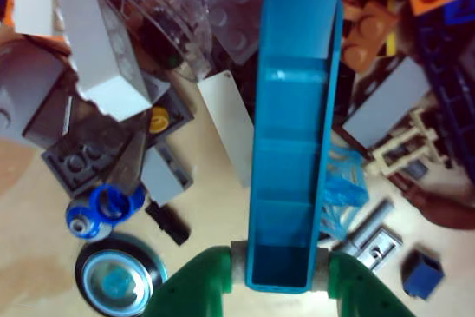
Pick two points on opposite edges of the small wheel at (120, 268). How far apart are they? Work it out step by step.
True span ≈ 6.2 cm
Endpoints: (93, 308), (139, 241)
Span in pixels = sqrt((139 - 93)^2 + (308 - 241)^2) = 81 px
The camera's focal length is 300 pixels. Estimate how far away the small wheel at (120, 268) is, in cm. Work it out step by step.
Depth = focal length * true span / span in pixels = 300 * 6.2 / 81 = 23.0 cm
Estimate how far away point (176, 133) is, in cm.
18.4
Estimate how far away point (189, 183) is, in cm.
18.9
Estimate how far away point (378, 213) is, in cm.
18.3
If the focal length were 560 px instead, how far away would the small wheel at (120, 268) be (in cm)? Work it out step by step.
Depth = focal length * true span / span in pixels = 560 * 6.2 / 81 = 42.9 cm
